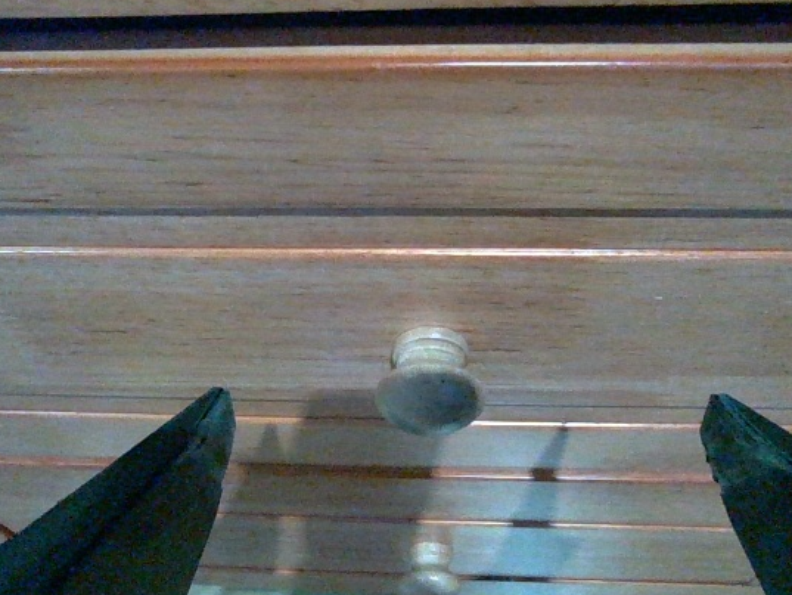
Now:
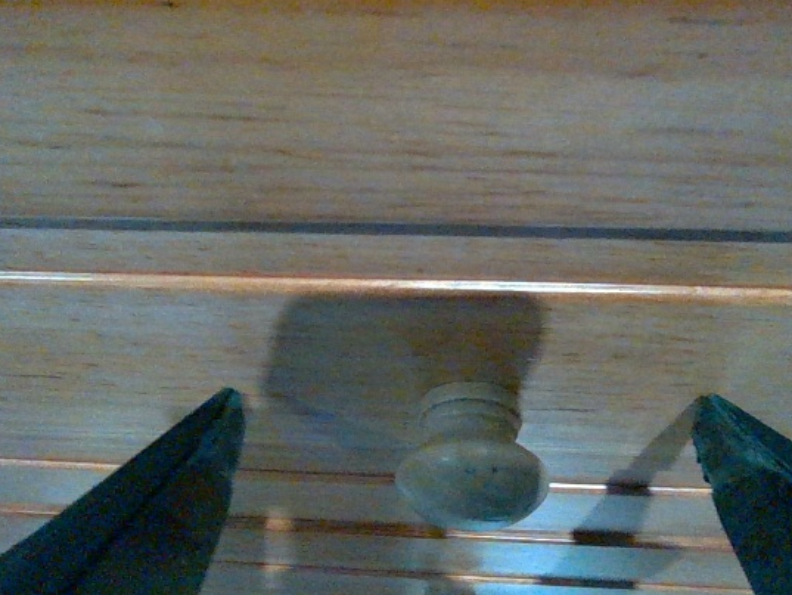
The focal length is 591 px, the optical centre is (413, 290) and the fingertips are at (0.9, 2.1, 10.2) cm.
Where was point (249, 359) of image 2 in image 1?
[268, 312]
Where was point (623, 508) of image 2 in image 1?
[558, 442]
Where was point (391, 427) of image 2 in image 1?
[375, 369]
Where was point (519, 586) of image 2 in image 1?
[487, 530]
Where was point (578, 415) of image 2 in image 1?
[509, 355]
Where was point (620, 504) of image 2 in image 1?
[555, 438]
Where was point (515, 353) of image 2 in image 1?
[457, 303]
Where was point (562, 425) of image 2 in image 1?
[500, 364]
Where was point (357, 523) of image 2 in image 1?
[354, 467]
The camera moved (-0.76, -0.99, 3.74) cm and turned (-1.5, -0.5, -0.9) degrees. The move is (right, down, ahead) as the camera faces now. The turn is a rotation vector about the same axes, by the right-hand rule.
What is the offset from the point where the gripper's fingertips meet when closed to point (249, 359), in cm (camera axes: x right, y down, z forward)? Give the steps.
In image 1: (268, 312)
Lens distortion: small
Without the rotation = (268, 312) rotated by (1.5, 0.5, 0.9) degrees = (273, 294)
Disparity in y = 294 - 359 = -65 px
Pixels from centre = 294 - 290 = 4 px
Depth = (focal length · move down - pixels from centre · move ahead) / disparity = (591 · (-0.99) - 4 · 3.74) / (-65) = (-585.09 - 14.96) / (-65) = -600.05 / (-65) = 9.2 cm
Right of the camera = (x - centre x) · depth / focal length = (249 - 413) · 9.2 / 591 = -2.6 cm
Down from the camera = (y - centre y) · depth / focal length = (359 - 290) · 9.2 / 591 = 1.1 cm
From the fingertips = (right, down, depth) - fingertips = (-2.6, 1.1, 9.2) - (0.9, 2.1, 10.2) = (-3.5, -1.0, -1.0) cm
If I closed now, would that point be between the fingertips? maybe
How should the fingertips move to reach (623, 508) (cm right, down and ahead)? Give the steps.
In image 1: (558, 442)
Lens distortion: small
Without the rotation = (558, 442) rotated by (1.5, 0.5, 0.9) degrees = (560, 428)
Disparity in y = 428 - 508 = -80 px
Pixels from centre = 428 - 290 = 138 px
Depth = (focal length · move down - pixels from centre · move ahead) / disparity = (591 · (-0.99) - 138 · 3.74) / (-80) = (-585.09 - 516.12) / (-80) = -1101.21 / (-80) = 13.8 cm
Right of the camera = (x - centre x) · depth / focal length = (623 - 413) · 13.8 / 591 = 4.9 cm
Down from the camera = (y - centre y) · depth / focal length = (508 - 290) · 13.8 / 591 = 5.1 cm
From the fingertips = (right, down, depth) - fingertips = (4.9, 5.1, 13.8) - (0.9, 2.1, 10.2) = (4.0, 3.0, 3.6) cm
If I closed now, would that point be between the fingertips? no
